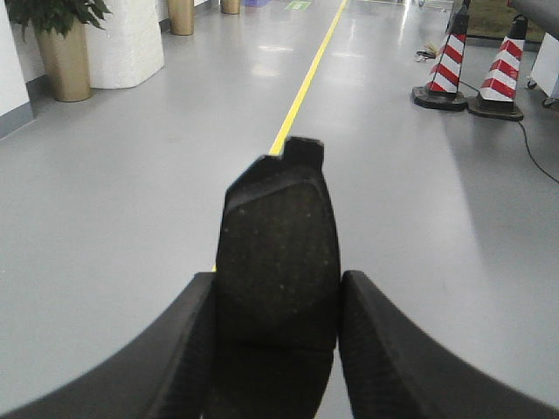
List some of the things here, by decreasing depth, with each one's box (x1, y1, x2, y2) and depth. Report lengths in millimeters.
red white traffic cone: [411, 5, 469, 111], 3214 mm
red white traffic cone: [467, 15, 528, 120], 3124 mm
potted green plant: [4, 0, 110, 101], 2496 mm

